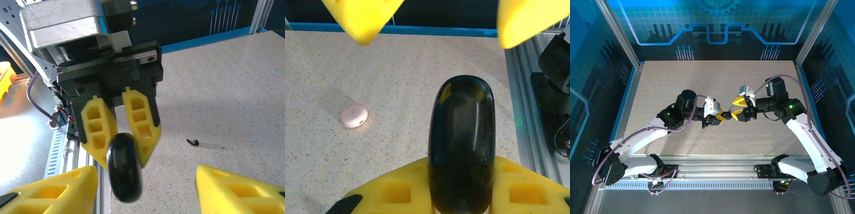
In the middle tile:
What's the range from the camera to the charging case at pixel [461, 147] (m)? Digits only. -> 0.059
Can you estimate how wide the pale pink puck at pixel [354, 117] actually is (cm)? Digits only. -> 4.8
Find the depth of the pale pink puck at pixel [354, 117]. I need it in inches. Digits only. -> 16.3
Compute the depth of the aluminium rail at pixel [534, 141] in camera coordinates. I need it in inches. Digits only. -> 16.2
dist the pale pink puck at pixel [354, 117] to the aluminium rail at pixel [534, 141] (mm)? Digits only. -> 331
